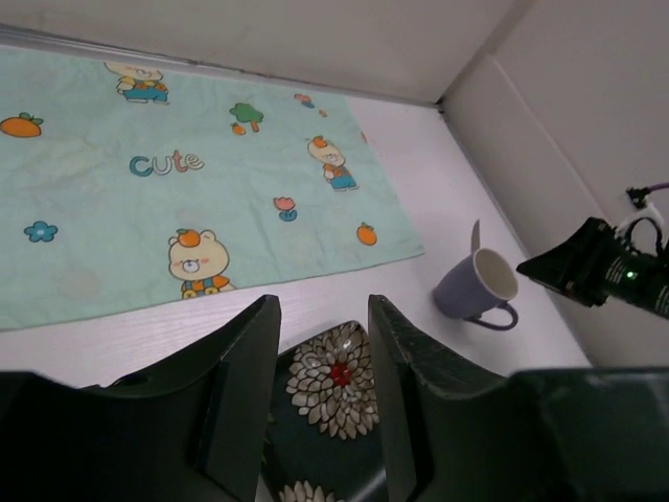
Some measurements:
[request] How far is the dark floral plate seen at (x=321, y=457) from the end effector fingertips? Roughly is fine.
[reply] 13 in.
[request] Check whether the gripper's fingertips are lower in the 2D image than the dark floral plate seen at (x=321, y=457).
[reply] No.
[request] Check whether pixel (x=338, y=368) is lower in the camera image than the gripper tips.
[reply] Yes.
